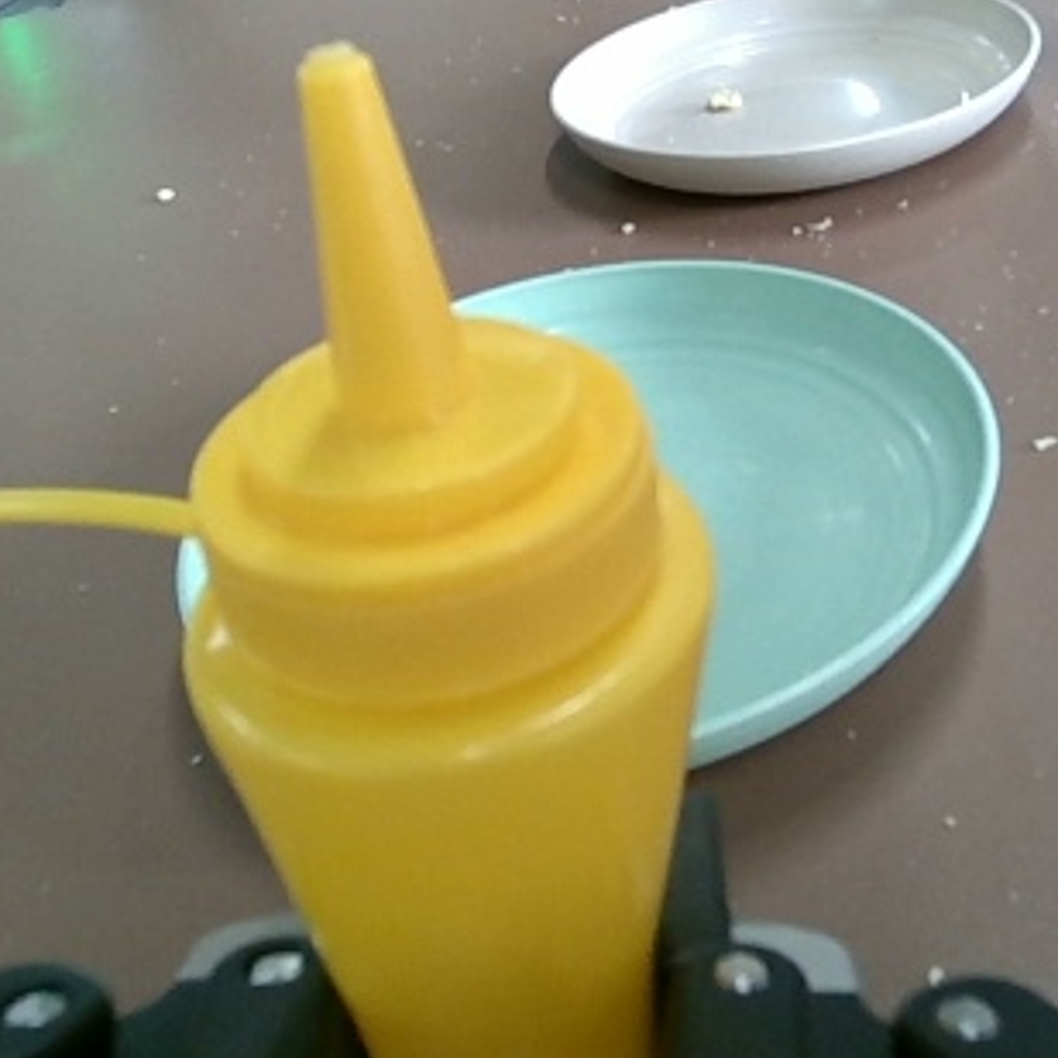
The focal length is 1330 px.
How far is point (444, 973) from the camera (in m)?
0.103
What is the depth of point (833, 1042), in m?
0.112
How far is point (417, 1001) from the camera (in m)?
0.107
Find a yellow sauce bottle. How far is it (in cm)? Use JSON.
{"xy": [451, 616], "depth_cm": 8.3}
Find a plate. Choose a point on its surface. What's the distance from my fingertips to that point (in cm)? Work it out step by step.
Where the fingertips would meet: at (553, 874), depth: about 16.4 cm
Plate: at (819, 84), depth: about 55.8 cm
Forward = object depth - fingertip depth = 55.8 - 16.4 = 39.4 cm
Right of the fingertips: about 8.5 cm
Down from the fingertips: about -18.8 cm
Straight-line distance = sqrt(forward^2 + right^2 + down^2) = sqrt(39.4^2 + 8.5^2 + (-18.8)^2) = 44.5 cm
